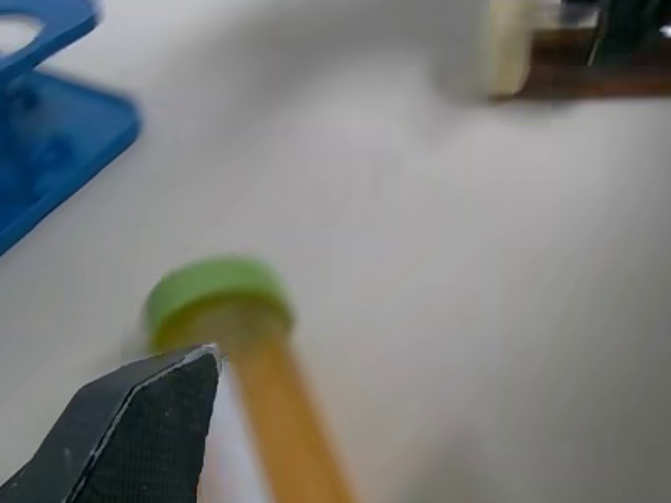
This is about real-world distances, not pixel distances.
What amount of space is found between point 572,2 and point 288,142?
0.115 metres

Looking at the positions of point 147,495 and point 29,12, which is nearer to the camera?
point 147,495

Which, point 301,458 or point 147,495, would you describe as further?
point 301,458

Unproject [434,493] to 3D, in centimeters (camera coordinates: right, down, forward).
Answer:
(2.1, 5.2, 13.8)

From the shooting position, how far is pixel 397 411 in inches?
6.01

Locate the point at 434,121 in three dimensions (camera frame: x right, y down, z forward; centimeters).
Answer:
(3.4, -4.3, 22.8)

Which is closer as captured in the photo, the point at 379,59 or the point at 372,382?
the point at 372,382

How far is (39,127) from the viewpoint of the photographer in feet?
0.745

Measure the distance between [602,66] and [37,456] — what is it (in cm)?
22.8

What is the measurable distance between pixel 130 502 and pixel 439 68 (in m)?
0.211

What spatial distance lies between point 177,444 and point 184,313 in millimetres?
67

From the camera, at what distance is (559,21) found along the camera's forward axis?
23.2 centimetres

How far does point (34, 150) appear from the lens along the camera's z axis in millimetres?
220

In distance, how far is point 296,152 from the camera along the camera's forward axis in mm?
222

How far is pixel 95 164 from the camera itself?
221 mm

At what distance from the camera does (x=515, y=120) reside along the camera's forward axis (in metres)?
0.226

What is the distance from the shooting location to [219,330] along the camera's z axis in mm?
147

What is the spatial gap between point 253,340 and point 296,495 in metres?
0.037

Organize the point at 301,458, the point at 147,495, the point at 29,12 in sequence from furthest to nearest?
the point at 29,12
the point at 301,458
the point at 147,495

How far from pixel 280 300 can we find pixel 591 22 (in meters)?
0.156

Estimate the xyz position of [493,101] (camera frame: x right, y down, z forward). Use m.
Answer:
(0.055, -0.052, 0.234)

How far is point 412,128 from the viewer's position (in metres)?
0.226

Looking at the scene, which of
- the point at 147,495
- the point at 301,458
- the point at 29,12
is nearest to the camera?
the point at 147,495
